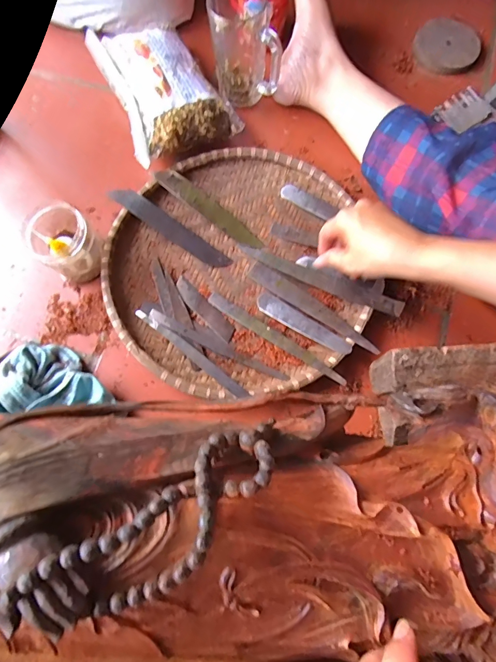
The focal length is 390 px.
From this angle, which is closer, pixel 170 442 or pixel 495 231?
pixel 170 442

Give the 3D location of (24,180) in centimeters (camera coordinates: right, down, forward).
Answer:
(-32.7, -22.1, 57.7)

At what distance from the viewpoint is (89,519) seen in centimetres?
21.4

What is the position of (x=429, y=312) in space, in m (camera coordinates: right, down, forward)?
(0.230, -0.023, 0.500)

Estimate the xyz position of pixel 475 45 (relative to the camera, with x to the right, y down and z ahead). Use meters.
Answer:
(0.355, -0.446, 0.616)

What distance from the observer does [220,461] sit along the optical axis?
0.24 metres

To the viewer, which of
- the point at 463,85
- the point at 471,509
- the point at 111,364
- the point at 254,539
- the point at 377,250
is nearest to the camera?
the point at 254,539

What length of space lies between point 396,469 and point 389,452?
2.2cm

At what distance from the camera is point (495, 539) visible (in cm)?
25.6

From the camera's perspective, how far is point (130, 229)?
0.53 m

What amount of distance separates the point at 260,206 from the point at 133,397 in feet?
0.99

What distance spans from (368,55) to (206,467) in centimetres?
72.1

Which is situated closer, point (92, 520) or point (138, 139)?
point (92, 520)

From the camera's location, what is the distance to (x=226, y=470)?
243 millimetres

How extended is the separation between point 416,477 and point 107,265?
0.41m

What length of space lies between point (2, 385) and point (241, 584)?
33.7cm

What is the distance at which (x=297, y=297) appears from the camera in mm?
493

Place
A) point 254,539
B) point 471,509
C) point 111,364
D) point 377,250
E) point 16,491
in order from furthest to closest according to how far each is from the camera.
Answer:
point 111,364 > point 377,250 > point 471,509 > point 254,539 > point 16,491

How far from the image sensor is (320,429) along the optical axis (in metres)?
0.27

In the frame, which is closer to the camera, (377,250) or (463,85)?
(377,250)

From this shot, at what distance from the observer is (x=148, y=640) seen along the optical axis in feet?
0.69

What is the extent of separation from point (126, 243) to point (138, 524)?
1.333 ft

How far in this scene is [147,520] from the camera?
0.20 metres
